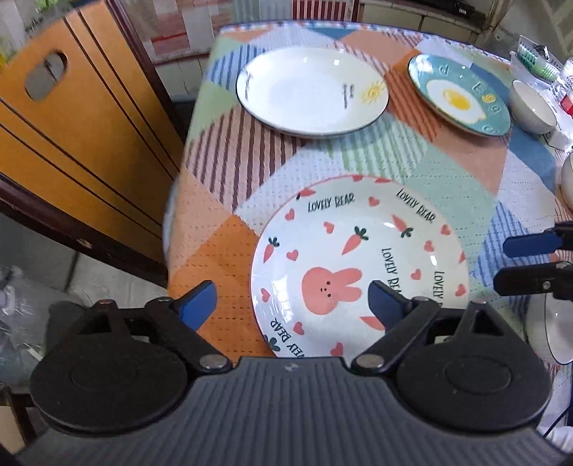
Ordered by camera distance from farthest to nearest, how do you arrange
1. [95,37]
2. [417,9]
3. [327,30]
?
1. [417,9]
2. [327,30]
3. [95,37]

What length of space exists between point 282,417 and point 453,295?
0.740ft

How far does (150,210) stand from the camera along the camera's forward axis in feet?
1.646

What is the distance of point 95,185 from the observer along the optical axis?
33.6 cm

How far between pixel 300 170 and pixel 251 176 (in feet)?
0.178

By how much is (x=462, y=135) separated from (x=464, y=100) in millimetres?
91

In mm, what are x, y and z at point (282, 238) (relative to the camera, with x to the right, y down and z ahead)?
(-7, 14, 234)

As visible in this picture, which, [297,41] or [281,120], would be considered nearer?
[281,120]

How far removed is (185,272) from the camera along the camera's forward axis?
24.3 cm

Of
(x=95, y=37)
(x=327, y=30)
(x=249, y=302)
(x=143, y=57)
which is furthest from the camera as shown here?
(x=327, y=30)

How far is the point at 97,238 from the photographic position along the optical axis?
12.57 inches

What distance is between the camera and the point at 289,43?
40.9 centimetres

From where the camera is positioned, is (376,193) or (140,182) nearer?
(376,193)

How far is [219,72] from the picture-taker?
0.373 metres

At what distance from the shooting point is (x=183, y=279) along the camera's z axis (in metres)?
0.240

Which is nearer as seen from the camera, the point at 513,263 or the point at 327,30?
the point at 513,263

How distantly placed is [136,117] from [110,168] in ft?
0.402

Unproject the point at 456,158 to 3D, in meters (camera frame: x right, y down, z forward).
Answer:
(0.222, -0.085, 0.301)

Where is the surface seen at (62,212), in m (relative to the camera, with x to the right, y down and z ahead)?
(-0.299, -0.012, 0.256)

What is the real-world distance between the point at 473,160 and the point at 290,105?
26.2 centimetres

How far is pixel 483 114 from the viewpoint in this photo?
1.093 ft

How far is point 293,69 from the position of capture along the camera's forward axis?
13.79 inches

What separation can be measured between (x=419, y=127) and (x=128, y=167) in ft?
1.595
